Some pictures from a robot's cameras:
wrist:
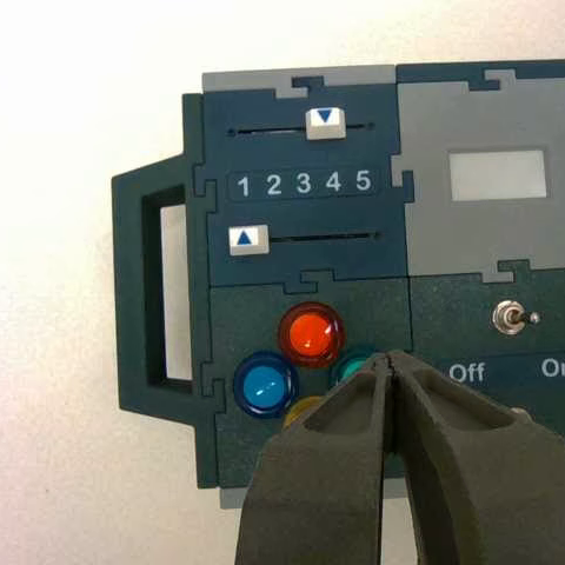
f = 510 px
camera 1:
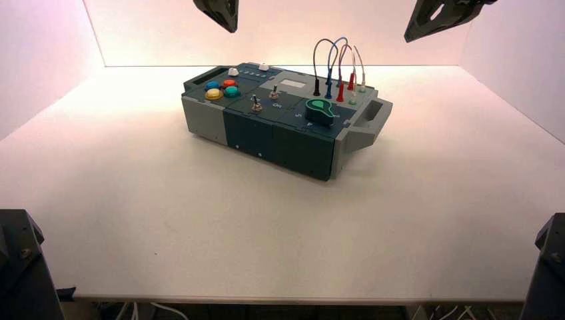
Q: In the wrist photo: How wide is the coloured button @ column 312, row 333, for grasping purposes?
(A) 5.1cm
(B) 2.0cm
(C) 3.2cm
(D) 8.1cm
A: (C) 3.2cm
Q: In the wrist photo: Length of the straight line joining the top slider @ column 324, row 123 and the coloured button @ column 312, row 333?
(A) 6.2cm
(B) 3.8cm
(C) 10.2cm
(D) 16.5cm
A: (C) 10.2cm
